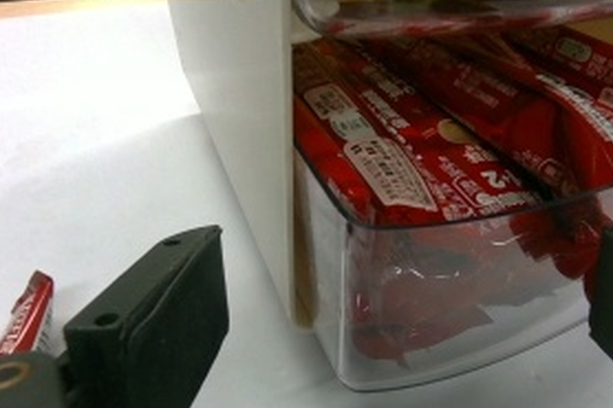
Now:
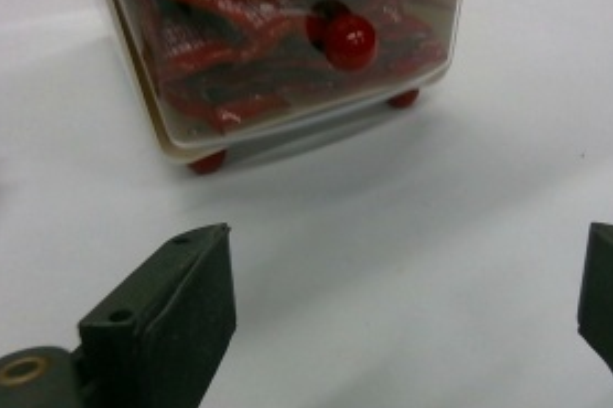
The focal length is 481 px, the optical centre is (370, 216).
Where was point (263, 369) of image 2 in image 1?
out of view
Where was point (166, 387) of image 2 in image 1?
on the gripper
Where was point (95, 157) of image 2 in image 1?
hidden
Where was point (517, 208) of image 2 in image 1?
out of view
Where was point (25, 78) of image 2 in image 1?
[107, 166]
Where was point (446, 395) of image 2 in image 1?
out of view
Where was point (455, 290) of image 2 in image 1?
out of view
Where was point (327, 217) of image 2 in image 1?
out of view
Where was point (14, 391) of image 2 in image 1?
on the gripper
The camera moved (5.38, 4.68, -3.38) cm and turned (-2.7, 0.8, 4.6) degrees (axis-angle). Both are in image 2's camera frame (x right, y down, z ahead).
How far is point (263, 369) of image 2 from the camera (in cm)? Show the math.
In image 1: out of view, so can't triangulate
Depth ~ 13.4 cm
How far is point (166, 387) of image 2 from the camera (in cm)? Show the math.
In image 1: it moves with the camera, so can't triangulate
Depth ~ 6.9 cm
